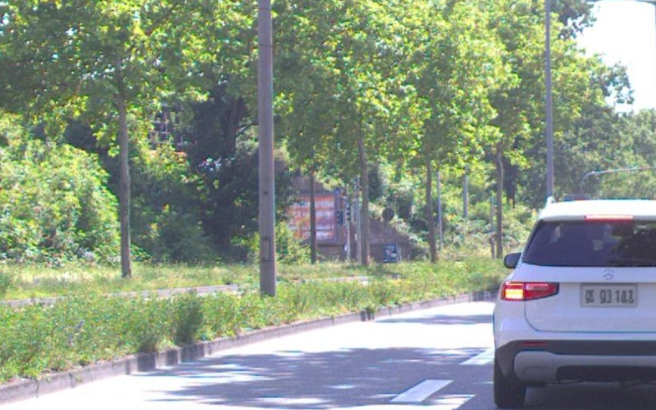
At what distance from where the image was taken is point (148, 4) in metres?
52.9

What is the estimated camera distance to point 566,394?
21.1 metres

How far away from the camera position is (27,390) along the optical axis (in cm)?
2253

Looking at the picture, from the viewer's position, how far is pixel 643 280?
2113 centimetres

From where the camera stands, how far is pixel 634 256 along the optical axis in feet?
69.7

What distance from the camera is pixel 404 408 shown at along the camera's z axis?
22947 mm

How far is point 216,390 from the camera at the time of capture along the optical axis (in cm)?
2511

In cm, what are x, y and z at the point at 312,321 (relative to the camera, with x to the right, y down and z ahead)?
(-19, 149, 3673)

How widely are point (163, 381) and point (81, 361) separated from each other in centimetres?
161

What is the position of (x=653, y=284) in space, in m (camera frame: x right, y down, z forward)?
(2.41, 0.58, 21.14)

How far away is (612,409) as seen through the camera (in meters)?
23.0

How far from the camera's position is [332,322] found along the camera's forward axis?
124ft

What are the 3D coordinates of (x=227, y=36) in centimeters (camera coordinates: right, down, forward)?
(-245, -410, 7031)
